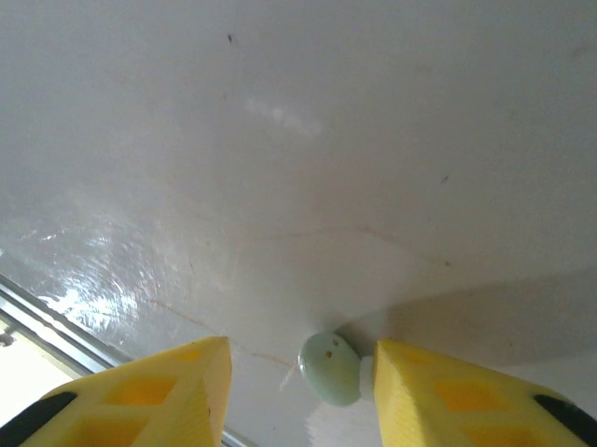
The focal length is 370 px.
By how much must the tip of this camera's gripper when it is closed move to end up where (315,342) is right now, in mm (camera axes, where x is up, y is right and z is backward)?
(2, 4, -4)

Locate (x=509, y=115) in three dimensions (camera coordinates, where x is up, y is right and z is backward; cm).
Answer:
(1.7, 3.4, -5.8)

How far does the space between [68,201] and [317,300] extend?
0.097m

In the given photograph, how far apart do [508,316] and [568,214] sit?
0.087 feet

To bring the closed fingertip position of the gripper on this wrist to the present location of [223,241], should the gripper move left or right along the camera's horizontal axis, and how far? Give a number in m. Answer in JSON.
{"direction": "left", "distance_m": 0.022}

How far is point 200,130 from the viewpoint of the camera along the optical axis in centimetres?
8.7

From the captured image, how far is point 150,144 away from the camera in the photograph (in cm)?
9.6

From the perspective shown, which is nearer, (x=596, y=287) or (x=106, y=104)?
(x=596, y=287)

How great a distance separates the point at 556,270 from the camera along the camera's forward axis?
68 millimetres

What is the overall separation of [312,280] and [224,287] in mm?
34

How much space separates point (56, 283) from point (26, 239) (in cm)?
2.6

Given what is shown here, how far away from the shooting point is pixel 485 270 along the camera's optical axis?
7.4 cm

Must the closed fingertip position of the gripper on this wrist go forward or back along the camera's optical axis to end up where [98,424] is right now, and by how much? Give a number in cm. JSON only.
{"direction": "back", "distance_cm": 3.6}

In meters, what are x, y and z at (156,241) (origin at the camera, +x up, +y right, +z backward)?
(-0.006, -0.046, -0.120)

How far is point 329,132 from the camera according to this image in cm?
7.3

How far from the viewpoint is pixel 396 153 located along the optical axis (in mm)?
69

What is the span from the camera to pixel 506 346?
82mm

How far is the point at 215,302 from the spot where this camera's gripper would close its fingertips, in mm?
42

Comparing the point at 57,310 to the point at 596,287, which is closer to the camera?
the point at 596,287

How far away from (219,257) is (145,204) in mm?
28

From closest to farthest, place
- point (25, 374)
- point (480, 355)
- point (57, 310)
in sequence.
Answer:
point (480, 355)
point (57, 310)
point (25, 374)

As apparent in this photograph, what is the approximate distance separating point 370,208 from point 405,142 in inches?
0.64

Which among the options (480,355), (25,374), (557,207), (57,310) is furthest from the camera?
(25,374)

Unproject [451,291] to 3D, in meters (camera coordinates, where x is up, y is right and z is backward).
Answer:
(-0.015, 0.034, -0.081)

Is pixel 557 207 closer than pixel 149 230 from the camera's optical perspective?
Yes

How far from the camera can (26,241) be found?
0.165m

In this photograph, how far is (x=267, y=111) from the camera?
7.7 centimetres
